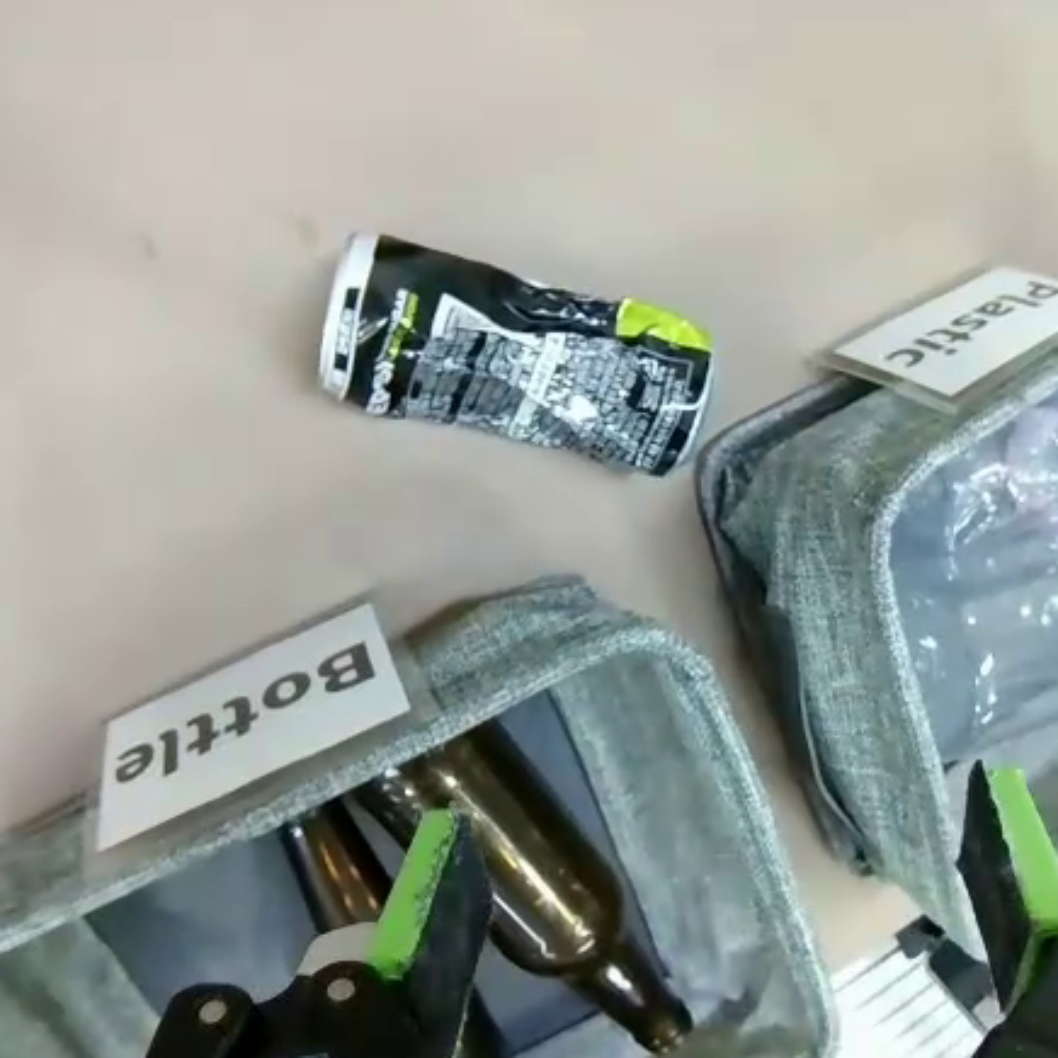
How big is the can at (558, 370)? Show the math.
Physical size ≈ 12.5 cm
Endpoints: (328, 311), (704, 408)
Apparent size = √((704 - 328)² + (408 - 311)²) = 388 px
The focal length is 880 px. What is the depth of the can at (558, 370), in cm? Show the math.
Distance = focal length × physical size / apparent size = 880 × 12.5 / 388 = 28.4 cm
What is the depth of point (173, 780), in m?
0.250
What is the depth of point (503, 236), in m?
0.312
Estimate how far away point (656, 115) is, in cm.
32.1
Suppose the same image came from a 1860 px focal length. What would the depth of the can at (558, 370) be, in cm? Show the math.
Distance = focal length × physical size / apparent size = 1860 × 12.5 / 388 = 59.9 cm
